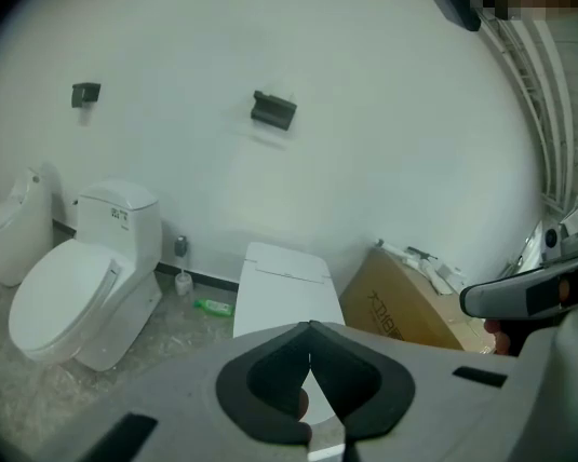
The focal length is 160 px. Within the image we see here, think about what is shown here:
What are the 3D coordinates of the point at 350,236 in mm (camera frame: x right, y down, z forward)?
(370, 33, 936)

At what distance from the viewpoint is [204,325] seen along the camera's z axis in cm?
78.8

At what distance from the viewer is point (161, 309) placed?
2.511 ft

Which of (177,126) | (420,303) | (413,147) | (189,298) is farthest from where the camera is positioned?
(189,298)

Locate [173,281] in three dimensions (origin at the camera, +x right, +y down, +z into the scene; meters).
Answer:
(-0.789, 0.326, 0.962)

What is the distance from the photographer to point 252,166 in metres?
0.74

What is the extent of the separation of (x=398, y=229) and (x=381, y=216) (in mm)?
176

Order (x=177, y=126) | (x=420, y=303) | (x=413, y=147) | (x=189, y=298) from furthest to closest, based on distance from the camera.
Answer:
(x=189, y=298)
(x=413, y=147)
(x=177, y=126)
(x=420, y=303)

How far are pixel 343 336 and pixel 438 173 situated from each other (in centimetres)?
120.6

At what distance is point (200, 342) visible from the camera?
69.5 centimetres

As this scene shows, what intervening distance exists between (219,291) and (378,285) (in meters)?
1.01

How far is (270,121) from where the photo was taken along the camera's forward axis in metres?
0.61

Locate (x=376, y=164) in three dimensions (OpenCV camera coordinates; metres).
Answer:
(0.446, -0.353, 0.749)

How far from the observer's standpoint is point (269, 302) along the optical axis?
517 mm

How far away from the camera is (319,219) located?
2.875ft

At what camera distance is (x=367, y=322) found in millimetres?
791

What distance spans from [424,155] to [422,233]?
546 mm

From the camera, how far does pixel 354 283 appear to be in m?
1.03

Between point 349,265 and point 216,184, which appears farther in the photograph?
point 349,265

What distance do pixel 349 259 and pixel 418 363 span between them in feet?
3.42

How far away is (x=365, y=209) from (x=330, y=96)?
1.987 feet

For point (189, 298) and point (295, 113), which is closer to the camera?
point (295, 113)
